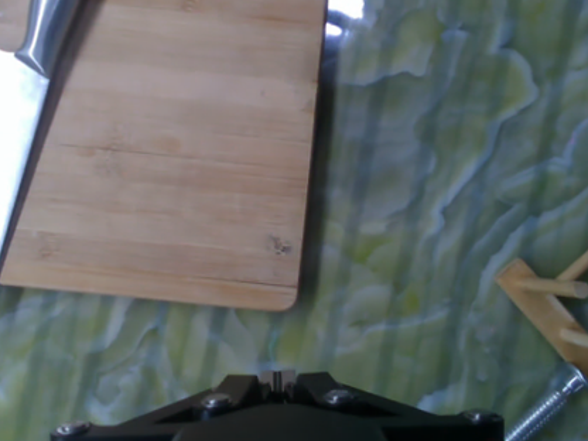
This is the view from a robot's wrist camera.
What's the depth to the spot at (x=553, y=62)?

44.8 cm or so.

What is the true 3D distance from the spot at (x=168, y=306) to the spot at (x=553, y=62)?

approx 32.0 cm

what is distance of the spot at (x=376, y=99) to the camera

Somewhere near 45.1 cm.

